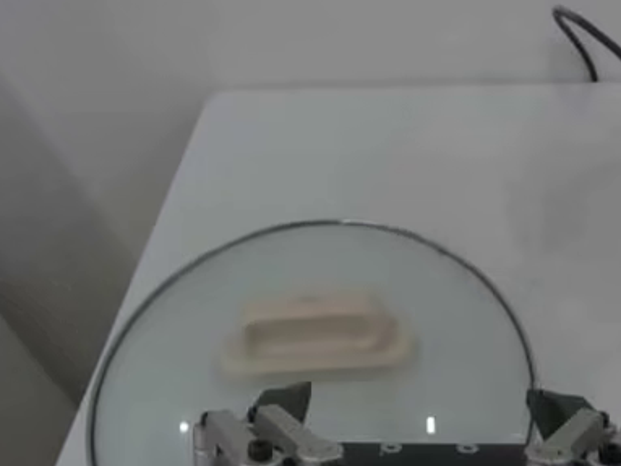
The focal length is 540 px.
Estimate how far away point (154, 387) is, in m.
0.33
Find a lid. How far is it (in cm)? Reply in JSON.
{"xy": [412, 322], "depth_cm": 36.3}
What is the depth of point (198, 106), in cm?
60.9
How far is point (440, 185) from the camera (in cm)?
47.7
